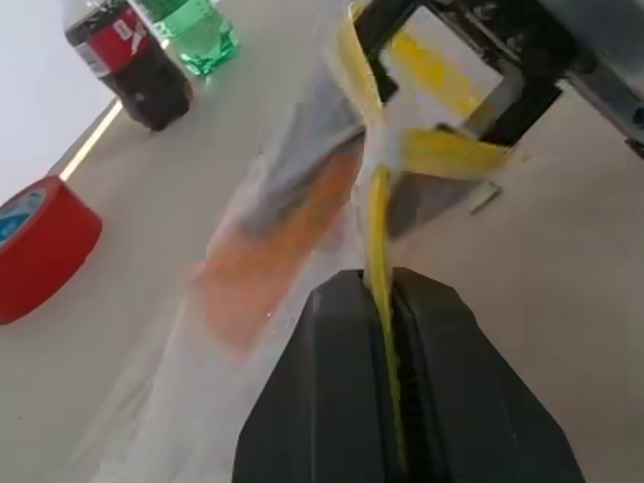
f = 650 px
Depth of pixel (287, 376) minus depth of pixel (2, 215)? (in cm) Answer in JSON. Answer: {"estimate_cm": -43.9}
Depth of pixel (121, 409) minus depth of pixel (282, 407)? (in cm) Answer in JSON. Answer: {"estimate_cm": 23.2}
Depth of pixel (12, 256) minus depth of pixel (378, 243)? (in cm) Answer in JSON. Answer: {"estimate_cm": 36.6}
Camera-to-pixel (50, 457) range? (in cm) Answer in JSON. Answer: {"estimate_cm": 30.8}
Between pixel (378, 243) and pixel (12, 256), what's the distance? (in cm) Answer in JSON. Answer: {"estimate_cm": 43.1}
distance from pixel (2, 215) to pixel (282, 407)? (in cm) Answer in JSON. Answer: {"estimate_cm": 50.9}
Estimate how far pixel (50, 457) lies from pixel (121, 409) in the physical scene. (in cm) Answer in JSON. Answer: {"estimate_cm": 4.5}
